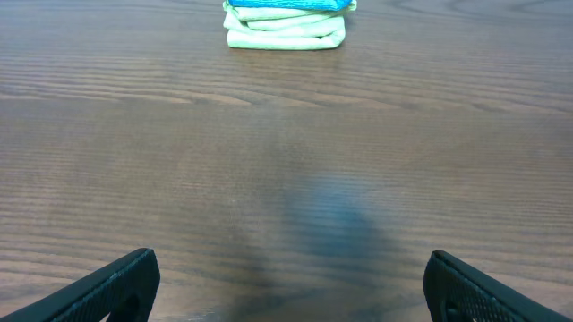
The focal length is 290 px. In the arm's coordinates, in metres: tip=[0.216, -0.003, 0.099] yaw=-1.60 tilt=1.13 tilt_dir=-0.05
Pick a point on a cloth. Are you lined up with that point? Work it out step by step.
Cloth: at (267, 19)
Where the gripper would land if lowered vertically: below the picture
Error right in the picture ~ -0.024 m
Error up in the picture ~ 0.319 m
Picture right, in the arm's axes = (cos(yaw), sin(yaw)) = (cos(-1.60), sin(-1.60)) = (-0.029, -1.000)
Picture up, in the arm's axes = (-sin(yaw), cos(yaw)) = (1.000, -0.029)
Move = error right * picture right + error up * picture up = -0.024 * (-0.029, -1.000) + 0.319 * (1.000, -0.029) = (0.320, 0.015) m
Target = tip + move = (0.216, -0.003) + (0.320, 0.015) = (0.536, 0.012) m
Distance to move = sqrt(0.320**2 + 0.015**2) = 0.320 m
Lined up (within 0.02 m)? 0.320 >= 0.02, so no
